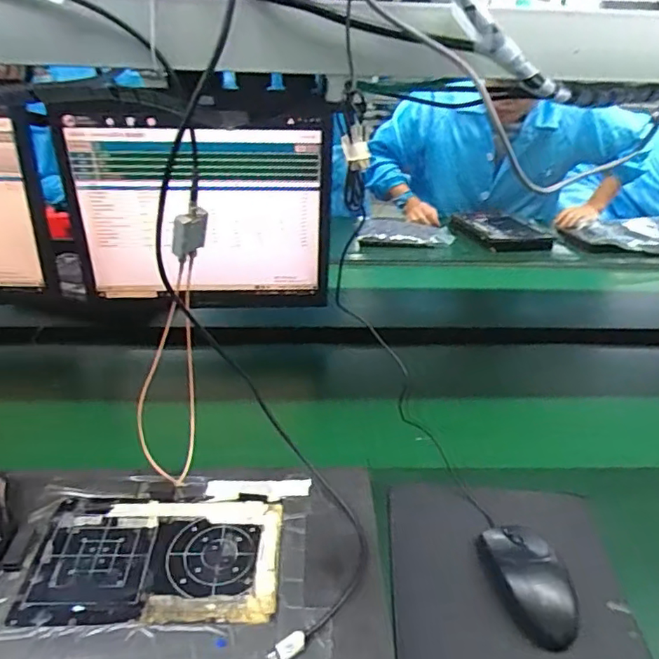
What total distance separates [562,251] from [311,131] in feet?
2.532

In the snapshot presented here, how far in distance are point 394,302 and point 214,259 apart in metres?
0.408

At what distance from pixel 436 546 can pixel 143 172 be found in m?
0.564

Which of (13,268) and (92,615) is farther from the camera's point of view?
(13,268)

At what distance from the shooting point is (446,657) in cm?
45.1

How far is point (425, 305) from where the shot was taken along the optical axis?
1.113 metres

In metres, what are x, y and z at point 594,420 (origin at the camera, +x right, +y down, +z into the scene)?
(0.332, 0.115, 0.704)

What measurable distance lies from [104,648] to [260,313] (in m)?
0.523

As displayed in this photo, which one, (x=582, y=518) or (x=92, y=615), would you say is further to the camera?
(x=582, y=518)

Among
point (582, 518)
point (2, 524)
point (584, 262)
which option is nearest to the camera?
point (2, 524)

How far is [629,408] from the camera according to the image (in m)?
0.733

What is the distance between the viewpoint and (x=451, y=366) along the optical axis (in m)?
0.913

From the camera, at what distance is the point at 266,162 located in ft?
2.410

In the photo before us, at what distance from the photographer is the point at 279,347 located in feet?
2.841

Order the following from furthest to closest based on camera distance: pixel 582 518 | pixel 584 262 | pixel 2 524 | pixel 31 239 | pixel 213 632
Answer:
pixel 584 262 > pixel 31 239 > pixel 582 518 > pixel 2 524 > pixel 213 632

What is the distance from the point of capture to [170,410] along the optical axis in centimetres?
69.2

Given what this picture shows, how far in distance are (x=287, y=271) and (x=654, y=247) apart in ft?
2.897

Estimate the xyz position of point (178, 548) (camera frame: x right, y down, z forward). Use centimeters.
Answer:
(-13.2, 19.2, 49.1)

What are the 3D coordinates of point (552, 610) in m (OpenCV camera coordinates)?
(0.187, 0.235, 0.471)

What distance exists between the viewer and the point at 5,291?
31.31 inches

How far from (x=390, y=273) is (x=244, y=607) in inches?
31.04

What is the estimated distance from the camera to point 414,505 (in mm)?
572

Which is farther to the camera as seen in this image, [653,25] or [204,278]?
[204,278]
